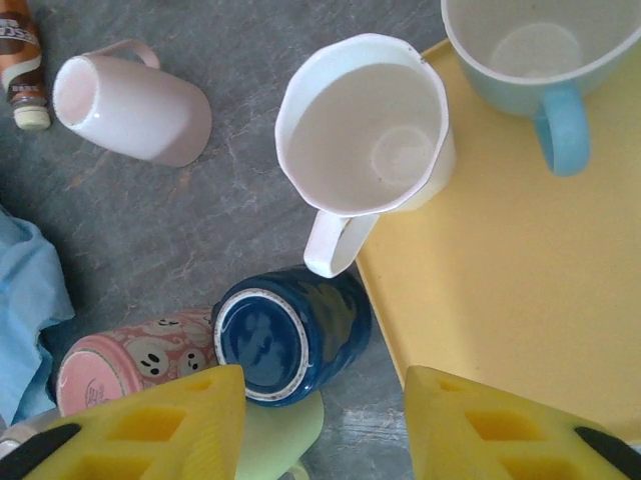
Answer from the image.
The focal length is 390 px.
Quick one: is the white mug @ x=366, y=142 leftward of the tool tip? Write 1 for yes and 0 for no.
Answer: 0
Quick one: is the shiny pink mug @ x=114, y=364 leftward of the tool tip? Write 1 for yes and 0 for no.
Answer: 1
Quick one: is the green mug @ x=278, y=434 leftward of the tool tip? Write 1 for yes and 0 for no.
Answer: 1
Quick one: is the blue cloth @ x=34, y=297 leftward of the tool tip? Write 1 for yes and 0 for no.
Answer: 1
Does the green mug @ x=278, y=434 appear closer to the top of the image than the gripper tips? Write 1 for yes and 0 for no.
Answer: 0
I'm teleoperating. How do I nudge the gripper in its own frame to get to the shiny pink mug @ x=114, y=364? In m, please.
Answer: left by 0.137, down by 0.113, forward by 0.122
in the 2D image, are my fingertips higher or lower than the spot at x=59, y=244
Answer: lower
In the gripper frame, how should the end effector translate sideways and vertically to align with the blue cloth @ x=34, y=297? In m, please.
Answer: left by 0.303, down by 0.161
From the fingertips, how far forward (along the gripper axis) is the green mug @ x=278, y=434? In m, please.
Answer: 0.111
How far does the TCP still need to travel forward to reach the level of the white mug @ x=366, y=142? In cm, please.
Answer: 20.3
